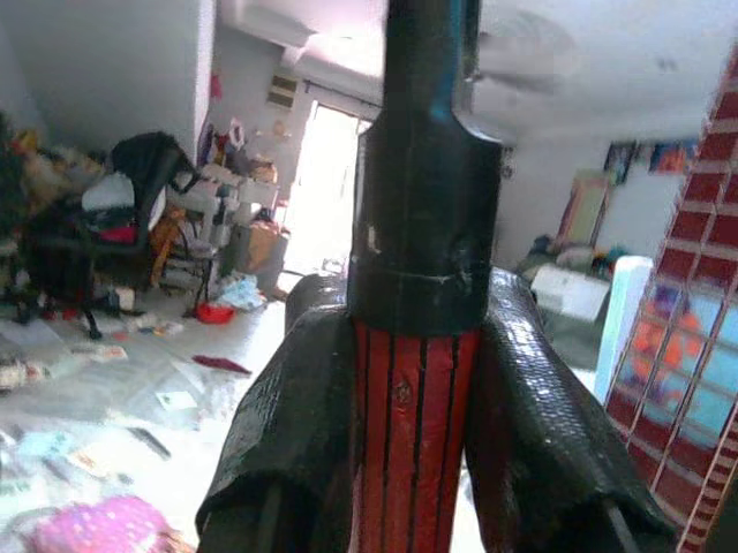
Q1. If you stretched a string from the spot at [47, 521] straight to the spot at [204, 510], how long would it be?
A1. approx. 129.7 centimetres

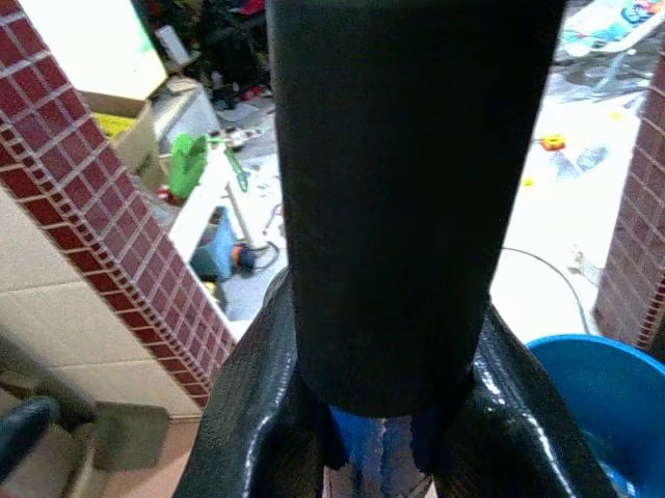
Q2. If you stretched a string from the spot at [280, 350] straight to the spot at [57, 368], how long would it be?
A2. approx. 106.7 centimetres

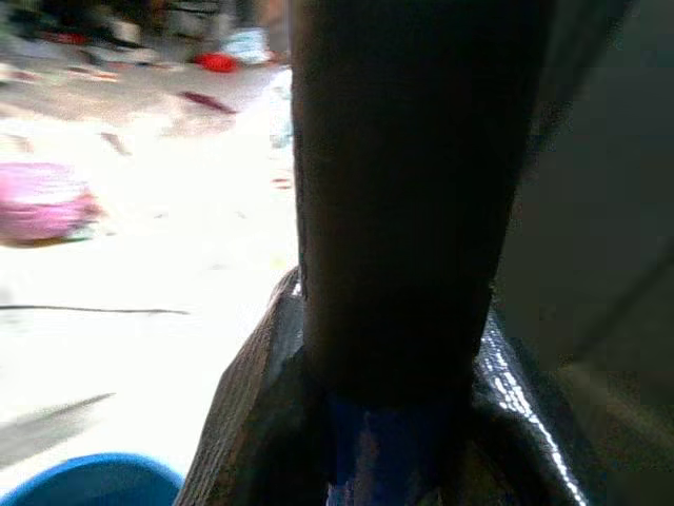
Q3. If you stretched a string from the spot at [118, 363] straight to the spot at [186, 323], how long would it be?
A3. approx. 17.8 centimetres

